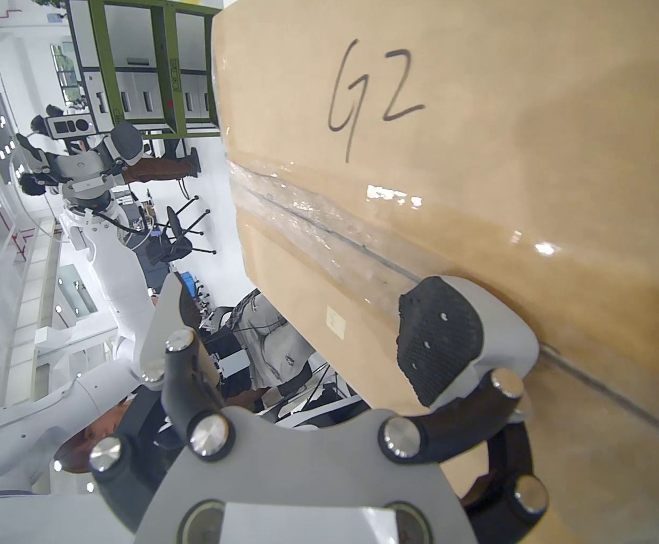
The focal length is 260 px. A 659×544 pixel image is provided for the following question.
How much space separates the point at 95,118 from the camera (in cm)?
130.8

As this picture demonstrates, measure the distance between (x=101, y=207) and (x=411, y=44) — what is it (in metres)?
0.50

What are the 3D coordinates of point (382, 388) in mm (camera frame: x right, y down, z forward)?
(32, 71, 158)

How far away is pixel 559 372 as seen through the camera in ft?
0.25

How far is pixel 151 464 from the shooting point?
0.208 feet

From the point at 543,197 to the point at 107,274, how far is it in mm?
592

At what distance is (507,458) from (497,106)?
9.4 cm

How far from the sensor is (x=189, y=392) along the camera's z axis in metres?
0.07

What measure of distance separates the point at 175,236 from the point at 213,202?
28.74 inches

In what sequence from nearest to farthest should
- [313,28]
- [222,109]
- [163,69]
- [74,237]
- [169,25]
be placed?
[313,28]
[222,109]
[74,237]
[169,25]
[163,69]

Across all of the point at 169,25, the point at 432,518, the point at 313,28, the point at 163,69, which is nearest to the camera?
the point at 432,518

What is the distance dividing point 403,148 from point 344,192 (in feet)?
0.12

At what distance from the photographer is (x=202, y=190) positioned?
9.009 feet

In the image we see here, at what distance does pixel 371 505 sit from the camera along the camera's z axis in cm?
4.9

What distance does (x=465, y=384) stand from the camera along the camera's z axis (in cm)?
7.0

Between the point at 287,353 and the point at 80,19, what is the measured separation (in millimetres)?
1853

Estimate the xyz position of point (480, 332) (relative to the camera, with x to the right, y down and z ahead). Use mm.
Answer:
(41, 16, 69)

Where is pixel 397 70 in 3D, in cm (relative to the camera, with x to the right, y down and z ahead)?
(2.2, -6.6, 7.9)

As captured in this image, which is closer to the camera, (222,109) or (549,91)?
(549,91)

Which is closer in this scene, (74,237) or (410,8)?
(410,8)

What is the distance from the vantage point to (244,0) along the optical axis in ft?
0.40

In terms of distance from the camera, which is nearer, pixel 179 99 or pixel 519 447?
pixel 519 447

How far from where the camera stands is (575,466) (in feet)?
0.27
